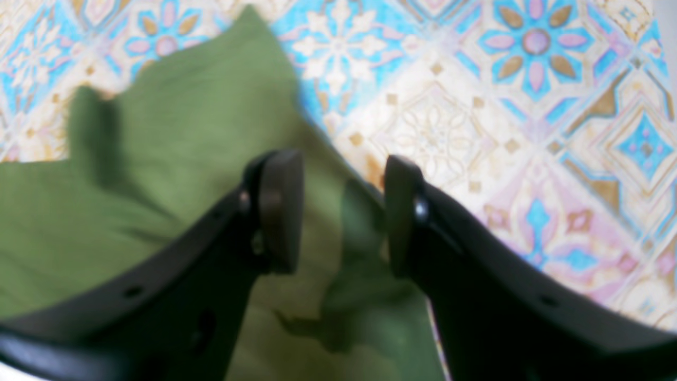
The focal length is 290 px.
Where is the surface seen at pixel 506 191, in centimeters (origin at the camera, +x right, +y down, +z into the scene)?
(9.7, 0.0, 16.6)

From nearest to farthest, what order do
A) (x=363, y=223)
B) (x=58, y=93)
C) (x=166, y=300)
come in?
(x=166, y=300) → (x=363, y=223) → (x=58, y=93)

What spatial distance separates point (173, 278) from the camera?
0.198ft

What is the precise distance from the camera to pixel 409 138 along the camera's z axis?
0.17 metres

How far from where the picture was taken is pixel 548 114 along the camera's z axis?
167 millimetres

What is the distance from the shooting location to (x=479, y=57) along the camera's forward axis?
0.17m

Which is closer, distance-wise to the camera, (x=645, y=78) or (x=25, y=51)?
(x=645, y=78)

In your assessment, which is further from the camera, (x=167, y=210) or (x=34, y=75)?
(x=34, y=75)

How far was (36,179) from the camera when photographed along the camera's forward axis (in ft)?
0.56

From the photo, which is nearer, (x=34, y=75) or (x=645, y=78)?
(x=645, y=78)

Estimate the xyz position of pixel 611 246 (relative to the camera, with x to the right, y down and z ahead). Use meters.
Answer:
(0.150, 0.030, 0.157)

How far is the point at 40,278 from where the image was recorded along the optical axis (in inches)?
6.49

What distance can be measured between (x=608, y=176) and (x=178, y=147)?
0.801ft

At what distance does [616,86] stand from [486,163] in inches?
3.40

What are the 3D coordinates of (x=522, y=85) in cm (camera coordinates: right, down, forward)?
(10.8, -6.2, 17.0)

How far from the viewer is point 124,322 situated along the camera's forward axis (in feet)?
0.16

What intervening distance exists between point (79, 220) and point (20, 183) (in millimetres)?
46

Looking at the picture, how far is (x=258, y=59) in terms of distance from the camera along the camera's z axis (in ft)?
0.61

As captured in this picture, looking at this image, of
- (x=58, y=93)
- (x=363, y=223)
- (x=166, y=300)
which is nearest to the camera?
(x=166, y=300)

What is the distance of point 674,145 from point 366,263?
18.4cm

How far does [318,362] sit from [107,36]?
10.16 inches

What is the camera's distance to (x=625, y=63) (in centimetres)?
16.5

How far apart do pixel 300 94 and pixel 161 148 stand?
88 millimetres
